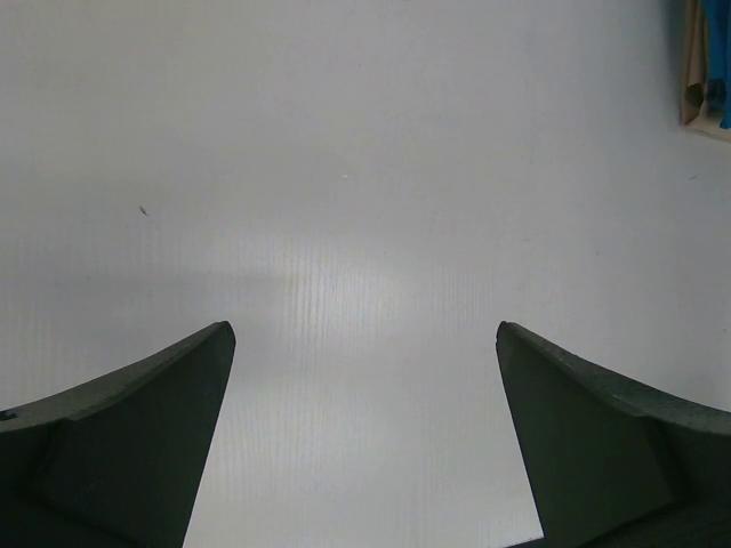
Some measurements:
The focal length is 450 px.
I'm trying to tell which is farther from the camera, the spot at pixel <26, 305> or the spot at pixel <695, 306>.
spot at pixel <695, 306>
depth of the spot at pixel <530, 354>
Answer in centimeters. Just the number.
11.9
Verify: the spot at pixel <306, 218> has smaller depth from the camera than the spot at pixel <689, 168>. True or false?
true
